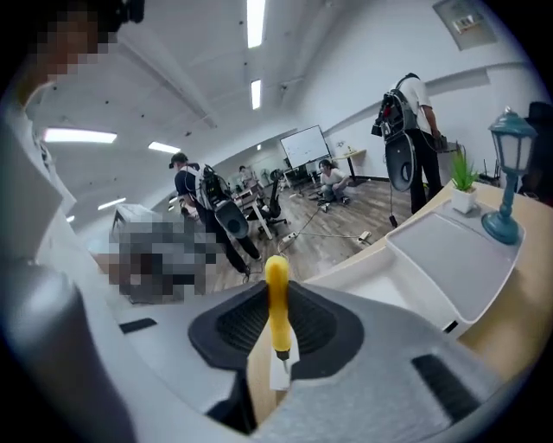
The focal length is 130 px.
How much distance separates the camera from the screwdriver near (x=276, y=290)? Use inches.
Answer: 3.8 inches
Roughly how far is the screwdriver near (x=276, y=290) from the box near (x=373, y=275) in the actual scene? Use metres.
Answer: 0.235 metres
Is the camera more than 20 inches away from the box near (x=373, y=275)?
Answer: no
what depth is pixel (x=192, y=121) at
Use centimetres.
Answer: 290.3 centimetres
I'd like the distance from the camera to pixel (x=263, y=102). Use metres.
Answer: 3.502 metres
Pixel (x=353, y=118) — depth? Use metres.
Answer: 2.041 metres
